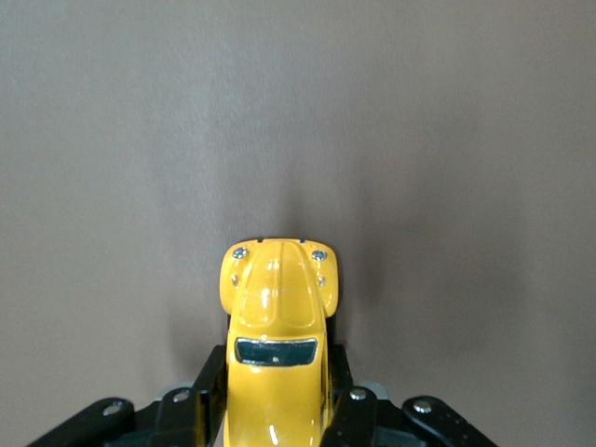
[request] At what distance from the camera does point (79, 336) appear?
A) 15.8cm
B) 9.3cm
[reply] A
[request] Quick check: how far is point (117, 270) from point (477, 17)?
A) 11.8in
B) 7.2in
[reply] B
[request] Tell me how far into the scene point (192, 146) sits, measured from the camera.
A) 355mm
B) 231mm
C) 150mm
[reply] C
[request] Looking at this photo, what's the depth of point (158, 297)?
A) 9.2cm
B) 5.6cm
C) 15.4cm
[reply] C
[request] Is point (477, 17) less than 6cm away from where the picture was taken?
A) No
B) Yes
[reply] A
